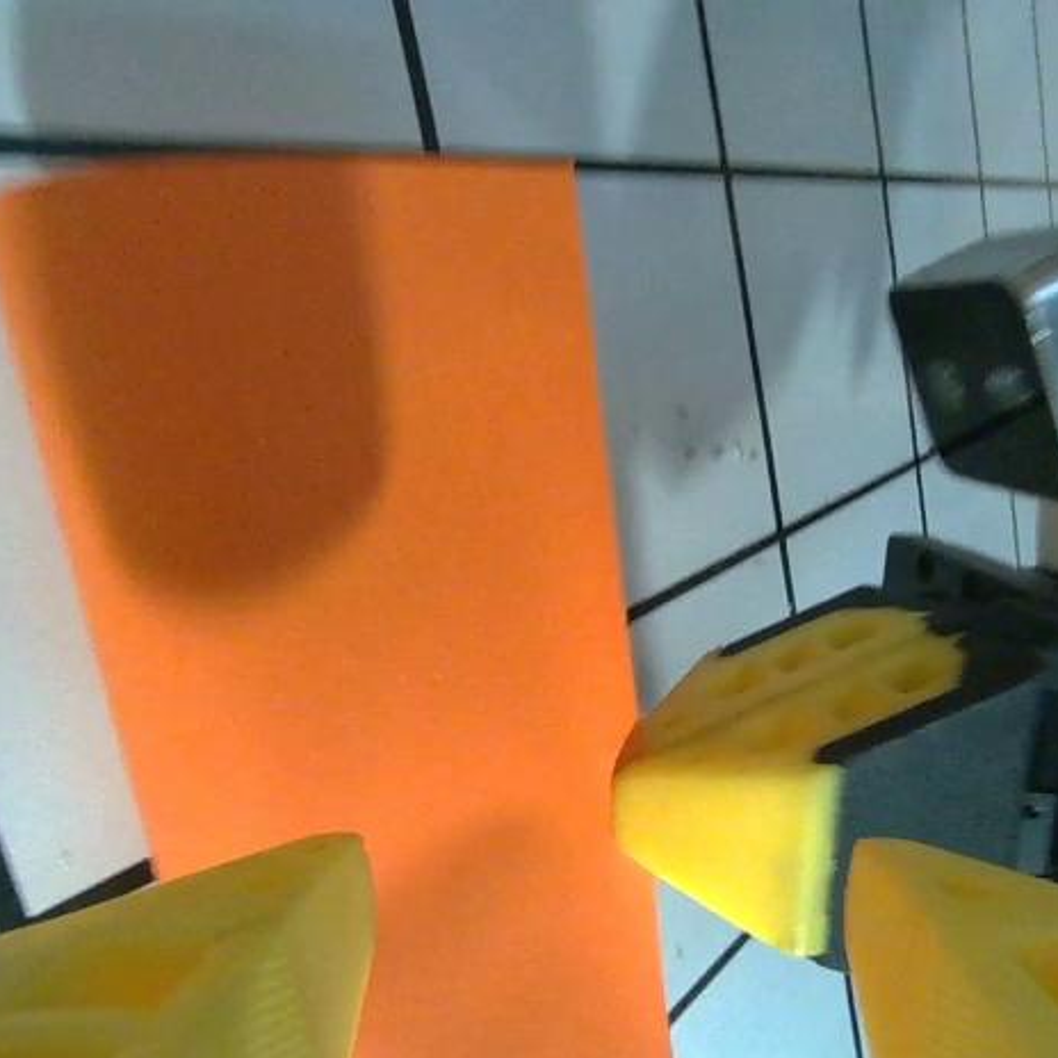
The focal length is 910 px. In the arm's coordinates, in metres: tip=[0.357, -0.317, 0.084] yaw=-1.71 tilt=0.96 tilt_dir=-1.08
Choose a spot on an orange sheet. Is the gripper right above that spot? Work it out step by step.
Orange sheet: pixel (265, 605)
Spot straight below the gripper: (292, 794)
Error right in the image ≈ -0.006 m
Error up in the image ≈ 0.028 m
Image right, in the arm's axes = (cos(yaw), sin(yaw)) = (cos(-1.71), sin(-1.71)) = (-0.139, -0.990)
Image up, in the arm's axes = (-sin(yaw), cos(yaw)) = (0.990, -0.139)
Move = error right × image right + error up × image up = -0.006 × (-0.139, -0.990) + 0.028 × (0.990, -0.139) = (0.029, 0.002) m
Goal = tip + move = (0.357, -0.317) + (0.029, 0.002) = (0.386, -0.315) m
Distance to move = √(0.029² + 0.002²) = 0.029 m
Lined up (within 0.02 m)? 0.029 ≥ 0.02, so no
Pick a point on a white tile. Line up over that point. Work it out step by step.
White tile: pixel (568, 78)
Spot straight below the gripper: (292, 794)
Error right in the image ≈ 0.065 m
Error up in the image ≈ 0.140 m
Image right, in the arm's axes = (cos(yaw), sin(yaw)) = (cos(-1.71), sin(-1.71)) = (-0.139, -0.990)
Image up, in the arm's axes = (-sin(yaw), cos(yaw)) = (0.990, -0.139)
Move = error right × image right + error up × image up = 0.065 × (-0.139, -0.990) + 0.140 × (0.990, -0.139) = (0.130, -0.084) m
Goal = tip + move = (0.357, -0.317) + (0.130, -0.084) = (0.487, -0.401) m
Distance to move = √(0.130² + (-0.084)²) = 0.155 m
Lined up before moving (within 0.02 m)? 0.155 ≥ 0.02, so no
